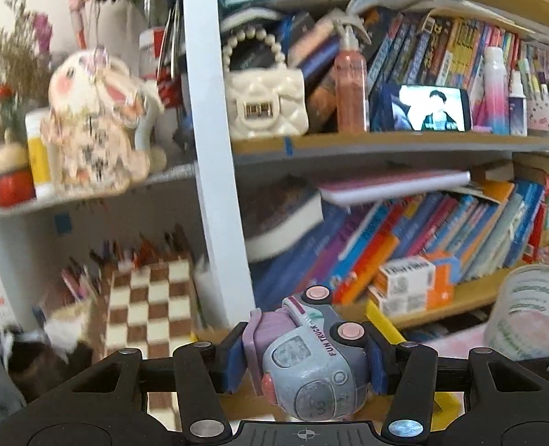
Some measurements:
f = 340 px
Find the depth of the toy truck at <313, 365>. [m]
0.107 metres.

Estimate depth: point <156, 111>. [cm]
38.8 centimetres.

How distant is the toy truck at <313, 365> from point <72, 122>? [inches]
15.5 inches.

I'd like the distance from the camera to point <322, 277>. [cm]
53.6 centimetres.

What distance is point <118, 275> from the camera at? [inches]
18.9 inches.

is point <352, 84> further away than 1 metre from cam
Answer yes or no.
No.

